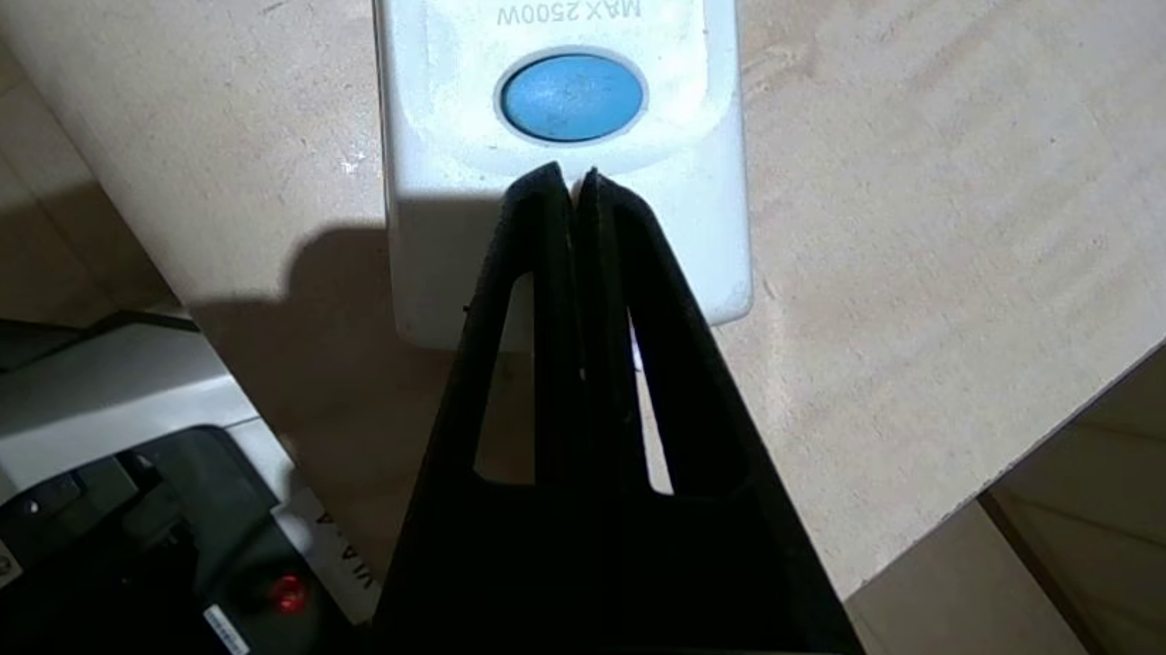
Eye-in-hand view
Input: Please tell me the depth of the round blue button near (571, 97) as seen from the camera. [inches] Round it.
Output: It's about 5 inches away.
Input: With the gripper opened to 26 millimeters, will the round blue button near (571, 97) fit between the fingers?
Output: Yes
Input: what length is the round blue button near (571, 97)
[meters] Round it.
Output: Roughly 0.02 meters at its longest.
